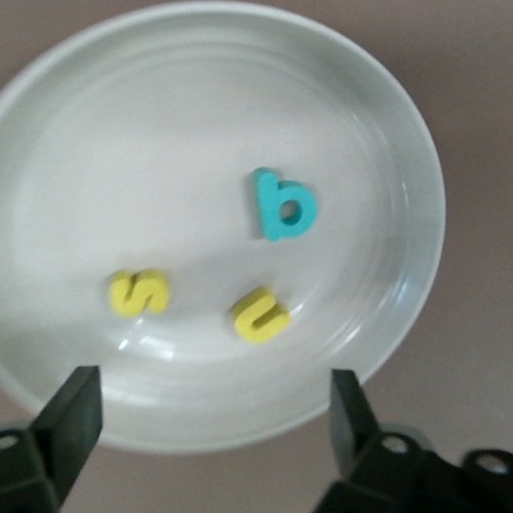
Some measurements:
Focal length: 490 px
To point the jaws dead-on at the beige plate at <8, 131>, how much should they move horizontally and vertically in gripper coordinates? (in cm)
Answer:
7.5 cm left, then 8.6 cm up
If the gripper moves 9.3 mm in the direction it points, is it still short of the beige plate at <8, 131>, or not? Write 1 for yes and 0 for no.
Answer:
1
